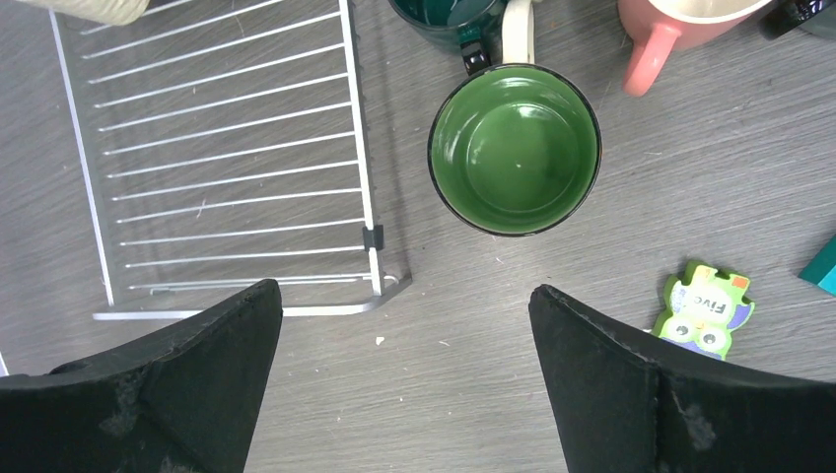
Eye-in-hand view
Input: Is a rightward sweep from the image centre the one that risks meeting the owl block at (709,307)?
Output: Yes
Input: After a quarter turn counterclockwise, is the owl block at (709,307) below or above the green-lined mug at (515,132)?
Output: Above
